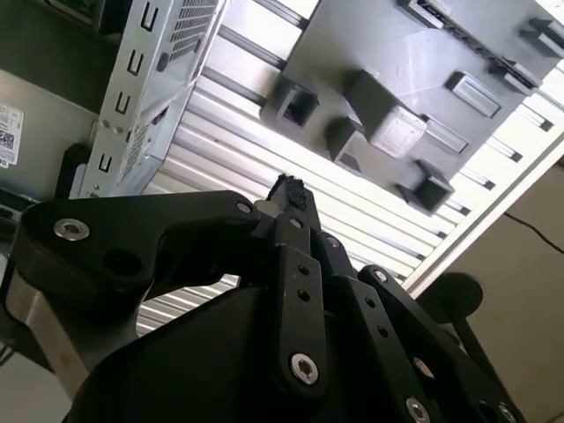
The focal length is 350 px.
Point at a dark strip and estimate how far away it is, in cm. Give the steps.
Location: (226, 33)
Opposite edges: (219, 29), (284, 66)
Apparent span = √((284 - 219)² + (66 - 29)²) = 75 px
True span ≈ 6.6 cm
Depth = focal length · true span / apparent span = 350 · 6.6 / 75 = 30.8 cm
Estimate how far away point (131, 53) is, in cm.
16.4
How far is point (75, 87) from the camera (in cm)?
20.5
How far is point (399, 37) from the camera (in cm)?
30.6
